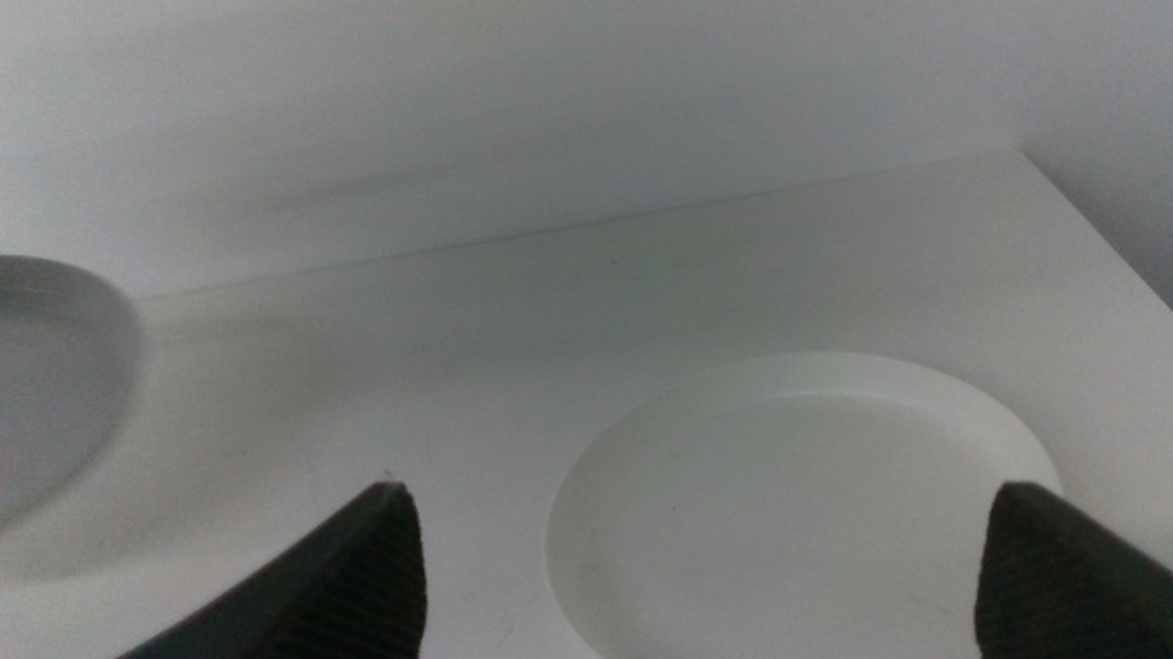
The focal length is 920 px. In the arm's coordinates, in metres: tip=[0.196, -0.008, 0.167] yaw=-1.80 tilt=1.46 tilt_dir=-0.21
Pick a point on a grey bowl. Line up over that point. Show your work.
Grey bowl: pixel (49, 400)
Going straight down, the gripper lands: below the picture
Gap right in the picture ~ -0.317 m
Gap up in the picture ~ 0.278 m
Picture right, in the arm's axes = (cos(yaw), sin(yaw)) = (cos(-1.80), sin(-1.80)) = (-0.227, -0.974)
Picture up, in the arm's axes = (-sin(yaw), cos(yaw)) = (0.974, -0.227)
Move = gap right * picture right + gap up * picture up = -0.317 * (-0.227, -0.974) + 0.278 * (0.974, -0.227) = (0.343, 0.246) m
New position = tip + move = (0.196, -0.008) + (0.343, 0.246) = (0.539, 0.238) m
Distance to move = sqrt(0.343**2 + 0.246**2) = 0.422 m
Lined up before the move (within 0.02 m)? 0.422 >= 0.02, so no
